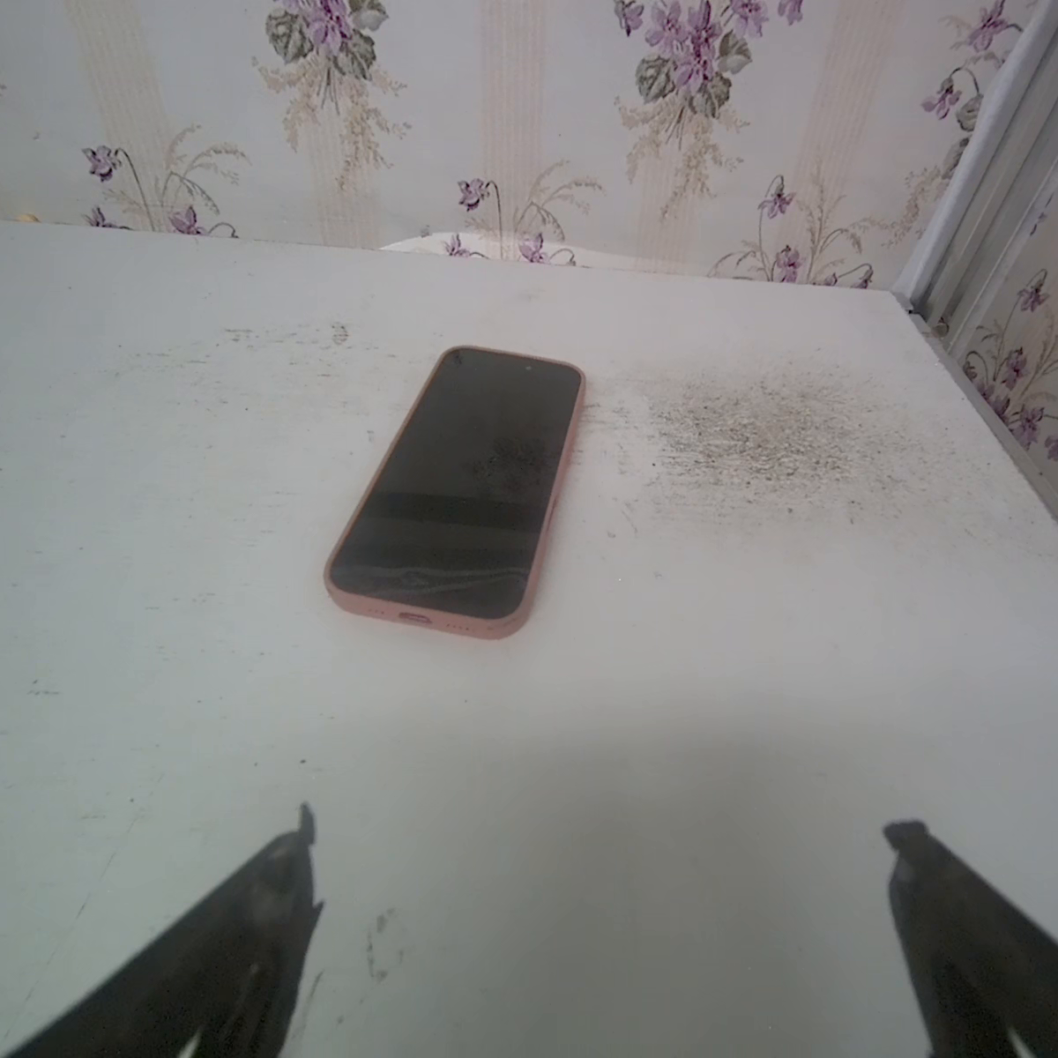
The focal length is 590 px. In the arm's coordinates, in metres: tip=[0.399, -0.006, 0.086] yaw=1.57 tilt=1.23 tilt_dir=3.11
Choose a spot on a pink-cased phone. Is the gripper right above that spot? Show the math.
Pink-cased phone: pixel (412, 614)
Where the gripper would land: (565, 969)
Gap right in the image ≈ -0.059 m
Gap up in the image ≈ 0.096 m
Image right, in the arm's axes = (cos(yaw), sin(yaw)) = (cos(1.57), sin(1.57)) = (0.001, 1.000)
Image up, in the arm's axes = (-sin(yaw), cos(yaw)) = (-1.000, 0.001)
Move = gap right × image right + gap up × image up = -0.059 × (0.001, 1.000) + 0.096 × (-1.000, 0.001) = (-0.096, -0.059) m
New position = tip + move = (0.399, -0.006) + (-0.096, -0.059) = (0.303, -0.065) m
Distance to move = √((-0.096)² + (-0.059)²) = 0.113 m
Lined up (within 0.02 m)? 0.113 ≥ 0.02, so no
